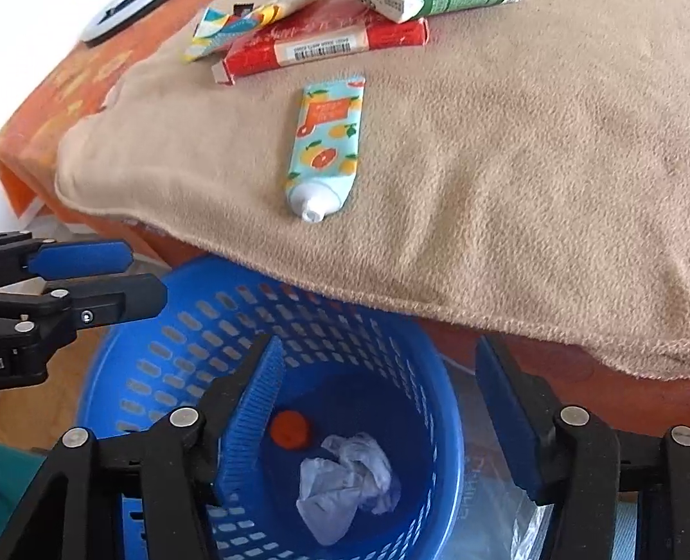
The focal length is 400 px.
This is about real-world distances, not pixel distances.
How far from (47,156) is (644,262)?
0.50 meters

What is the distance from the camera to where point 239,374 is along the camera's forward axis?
95mm

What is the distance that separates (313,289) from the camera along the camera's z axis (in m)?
0.17

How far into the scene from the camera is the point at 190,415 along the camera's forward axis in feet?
0.26

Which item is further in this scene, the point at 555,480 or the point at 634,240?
the point at 634,240

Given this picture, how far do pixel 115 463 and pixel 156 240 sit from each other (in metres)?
0.27

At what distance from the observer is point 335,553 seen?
308 mm

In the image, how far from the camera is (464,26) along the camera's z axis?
8.45 inches

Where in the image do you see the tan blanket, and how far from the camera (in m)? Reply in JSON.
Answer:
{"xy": [613, 170], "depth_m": 0.144}

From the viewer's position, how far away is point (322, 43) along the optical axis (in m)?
0.21

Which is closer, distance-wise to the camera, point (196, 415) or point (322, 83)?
point (196, 415)

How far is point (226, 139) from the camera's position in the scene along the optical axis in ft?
0.71

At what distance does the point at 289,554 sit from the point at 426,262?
0.31 metres

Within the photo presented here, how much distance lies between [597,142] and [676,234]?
0.06 m

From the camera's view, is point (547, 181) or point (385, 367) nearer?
point (547, 181)

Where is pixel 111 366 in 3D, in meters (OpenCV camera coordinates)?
(-0.167, 0.065, 0.242)

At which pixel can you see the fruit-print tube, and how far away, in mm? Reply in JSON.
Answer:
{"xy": [327, 148], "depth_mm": 178}

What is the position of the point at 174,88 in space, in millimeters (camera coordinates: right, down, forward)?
(-139, -146, 265)

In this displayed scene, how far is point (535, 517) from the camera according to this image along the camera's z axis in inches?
12.43

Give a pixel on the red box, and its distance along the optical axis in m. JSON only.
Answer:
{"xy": [324, 51], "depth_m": 0.216}
